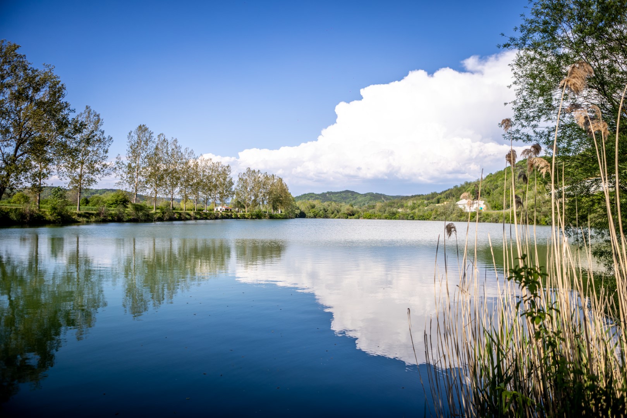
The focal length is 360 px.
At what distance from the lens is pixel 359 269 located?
1373 centimetres

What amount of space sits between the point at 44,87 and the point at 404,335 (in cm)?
2689

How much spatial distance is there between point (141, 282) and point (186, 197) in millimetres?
55908

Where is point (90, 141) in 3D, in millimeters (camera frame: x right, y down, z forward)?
(-22519, -6795, 36781)

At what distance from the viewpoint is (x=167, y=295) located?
910cm

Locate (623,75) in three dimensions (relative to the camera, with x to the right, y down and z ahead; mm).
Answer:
(9075, -3903, 10641)

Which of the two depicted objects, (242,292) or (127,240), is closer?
(242,292)

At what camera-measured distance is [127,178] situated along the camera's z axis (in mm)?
51938

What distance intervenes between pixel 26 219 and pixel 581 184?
3909cm

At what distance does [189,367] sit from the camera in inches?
201

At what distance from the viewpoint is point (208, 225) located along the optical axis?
45312 millimetres

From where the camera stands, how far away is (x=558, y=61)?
1228 centimetres

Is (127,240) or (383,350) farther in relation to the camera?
(127,240)

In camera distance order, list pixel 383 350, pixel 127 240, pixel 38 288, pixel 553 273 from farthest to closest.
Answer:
1. pixel 127 240
2. pixel 38 288
3. pixel 383 350
4. pixel 553 273

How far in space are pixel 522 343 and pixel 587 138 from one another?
35.4 feet

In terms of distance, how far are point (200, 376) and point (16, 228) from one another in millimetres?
30620

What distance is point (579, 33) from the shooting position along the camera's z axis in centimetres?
1148

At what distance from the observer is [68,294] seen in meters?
8.74

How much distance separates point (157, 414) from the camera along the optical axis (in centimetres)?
396

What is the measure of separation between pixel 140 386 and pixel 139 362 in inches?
28.7

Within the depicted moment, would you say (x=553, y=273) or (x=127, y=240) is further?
(x=127, y=240)

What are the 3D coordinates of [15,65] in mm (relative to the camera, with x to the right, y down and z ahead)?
(-17298, -8356, 21125)

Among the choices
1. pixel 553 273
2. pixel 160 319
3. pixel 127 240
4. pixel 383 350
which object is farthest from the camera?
pixel 127 240
